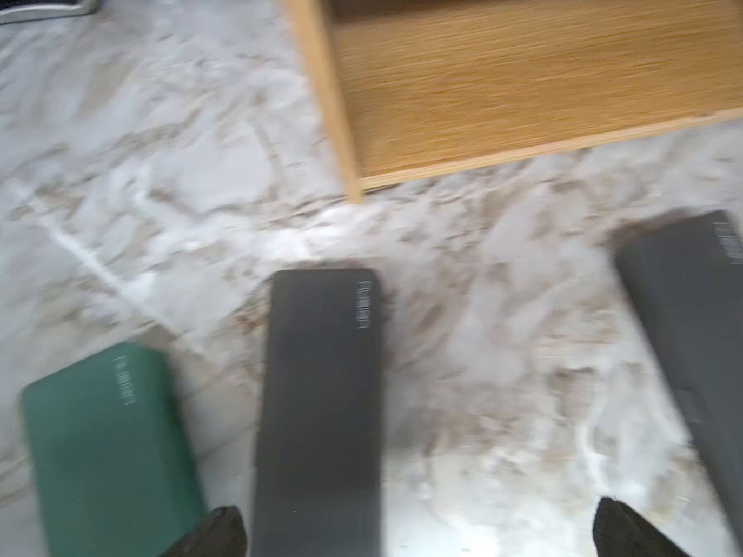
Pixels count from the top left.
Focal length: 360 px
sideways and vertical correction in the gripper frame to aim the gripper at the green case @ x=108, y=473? Move 165 mm left and 69 mm down.
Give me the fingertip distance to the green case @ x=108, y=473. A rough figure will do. I'd put it at 194 mm.
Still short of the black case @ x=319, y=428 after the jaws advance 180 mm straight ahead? no
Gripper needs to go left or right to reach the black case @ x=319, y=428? I'm going with left.
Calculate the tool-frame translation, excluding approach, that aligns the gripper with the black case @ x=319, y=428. Move 55 mm left and 53 mm down.
